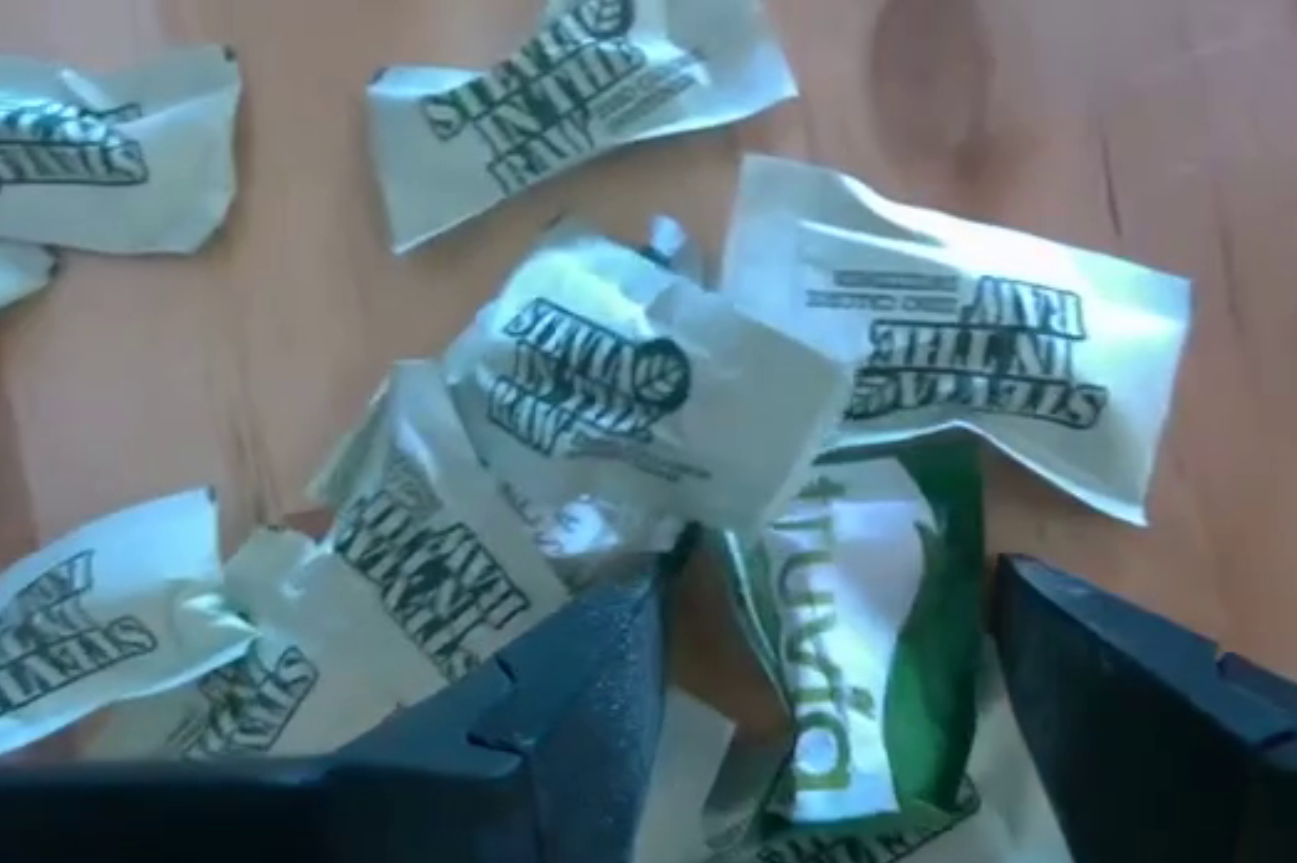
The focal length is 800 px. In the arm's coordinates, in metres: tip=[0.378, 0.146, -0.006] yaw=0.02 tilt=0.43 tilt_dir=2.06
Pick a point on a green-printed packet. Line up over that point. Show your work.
Green-printed packet: at (859, 648)
Spot straight below the gripper: (843, 584)
Offset right in the picture ≈ 0.003 m
Offset up in the picture ≈ -0.007 m
Picture right, in the arm's axes = (cos(yaw), sin(yaw)) = (cos(0.02), sin(0.02)) = (1.000, 0.020)
Picture up, in the arm's axes = (-sin(yaw), cos(yaw)) = (-0.020, 1.000)
Move = offset right * picture right + offset up * picture up = 0.003 * (1.000, 0.020) + (-0.007) * (-0.020, 1.000) = (0.003, -0.007) m
New position = tip + move = (0.378, 0.146) + (0.003, -0.007) = (0.381, 0.139) m
Length of the move = sqrt(0.003^2 + (-0.007)^2) = 0.008 m
Lined up before moving (within 0.02 m)? 0.008 < 0.02, so yes
